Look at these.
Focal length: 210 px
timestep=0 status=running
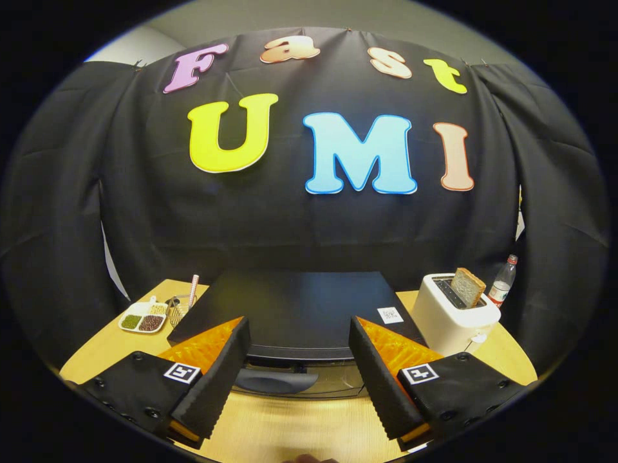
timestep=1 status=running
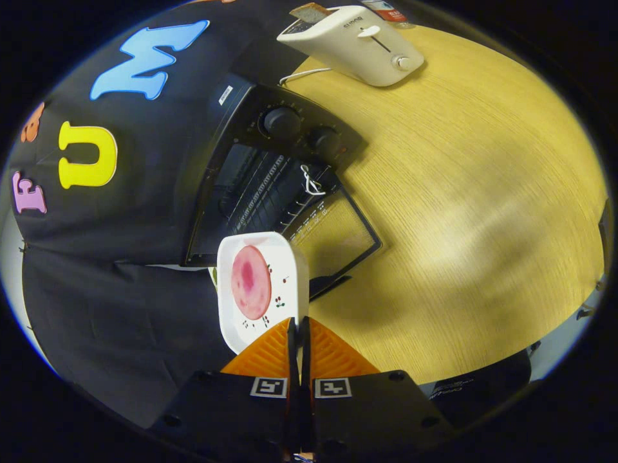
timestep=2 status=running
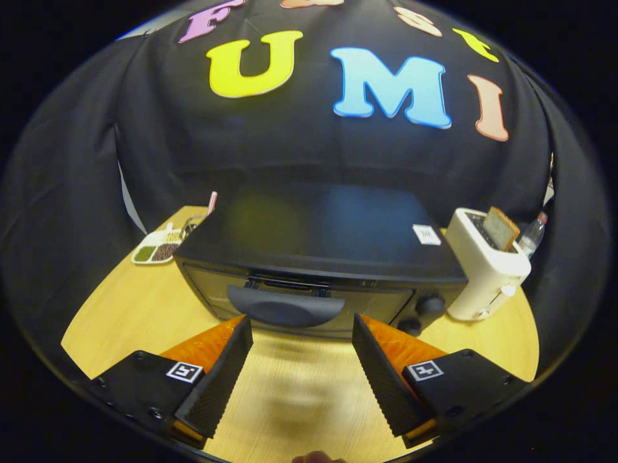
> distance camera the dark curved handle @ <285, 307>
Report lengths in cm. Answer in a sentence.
Along the camera's viewing axis, the dark curved handle @ <285, 307> is 15.4 centimetres out.
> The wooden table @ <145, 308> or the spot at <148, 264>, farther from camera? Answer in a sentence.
When the wooden table @ <145, 308> and the spot at <148, 264> are compared by camera distance, the farther is the spot at <148, 264>.
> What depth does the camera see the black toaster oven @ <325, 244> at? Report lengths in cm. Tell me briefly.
The depth of the black toaster oven @ <325, 244> is 21.1 centimetres.
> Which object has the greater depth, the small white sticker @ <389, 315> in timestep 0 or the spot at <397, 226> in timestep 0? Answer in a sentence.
Of the small white sticker @ <389, 315> in timestep 0 and the spot at <397, 226> in timestep 0, the one sitting further away is the spot at <397, 226> in timestep 0.
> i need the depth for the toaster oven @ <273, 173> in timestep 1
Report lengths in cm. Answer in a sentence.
The depth at the toaster oven @ <273, 173> in timestep 1 is 34.3 centimetres.
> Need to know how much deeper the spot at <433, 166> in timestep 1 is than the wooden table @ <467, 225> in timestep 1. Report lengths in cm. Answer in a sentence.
The spot at <433, 166> in timestep 1 is more remote from the camera than the wooden table @ <467, 225> in timestep 1 by 3.4 centimetres.
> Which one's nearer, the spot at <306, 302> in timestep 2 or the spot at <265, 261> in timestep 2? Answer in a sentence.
Comparing how far the spot at <306, 302> in timestep 2 and the spot at <265, 261> in timestep 2 are from the camera, the nearer is the spot at <306, 302> in timestep 2.
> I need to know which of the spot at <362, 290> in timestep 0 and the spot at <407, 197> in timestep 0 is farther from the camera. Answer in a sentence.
Of the spot at <362, 290> in timestep 0 and the spot at <407, 197> in timestep 0, the more remote from the camera is the spot at <407, 197> in timestep 0.
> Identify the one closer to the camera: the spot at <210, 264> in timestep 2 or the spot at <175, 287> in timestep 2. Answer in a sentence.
Of the spot at <210, 264> in timestep 2 and the spot at <175, 287> in timestep 2, the lower depth value goes to the spot at <210, 264> in timestep 2.
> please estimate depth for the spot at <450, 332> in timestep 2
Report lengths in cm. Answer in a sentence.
The camera sees the spot at <450, 332> in timestep 2 at a depth of 26.8 centimetres.
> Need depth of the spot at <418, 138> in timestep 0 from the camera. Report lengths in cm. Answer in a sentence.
Along the camera's viewing axis, the spot at <418, 138> in timestep 0 is 56.9 centimetres out.
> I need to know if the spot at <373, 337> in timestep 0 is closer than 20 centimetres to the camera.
Yes
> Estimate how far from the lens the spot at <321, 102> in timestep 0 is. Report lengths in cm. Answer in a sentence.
The estimated depth of the spot at <321, 102> in timestep 0 from the camera is 54.1 centimetres.
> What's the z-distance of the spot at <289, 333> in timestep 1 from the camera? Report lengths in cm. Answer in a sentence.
The distance from the camera to the spot at <289, 333> in timestep 1 is 11.4 centimetres.
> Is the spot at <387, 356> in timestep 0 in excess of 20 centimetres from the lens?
No
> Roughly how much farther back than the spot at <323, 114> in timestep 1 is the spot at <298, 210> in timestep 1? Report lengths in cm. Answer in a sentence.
Along the optical axis, the spot at <298, 210> in timestep 1 is offset behind the spot at <323, 114> in timestep 1 by 11.0 centimetres.
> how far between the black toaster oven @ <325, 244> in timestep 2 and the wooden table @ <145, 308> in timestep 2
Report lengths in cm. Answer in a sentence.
From the black toaster oven @ <325, 244> in timestep 2 to the wooden table @ <145, 308> in timestep 2 it is 39.2 centimetres.
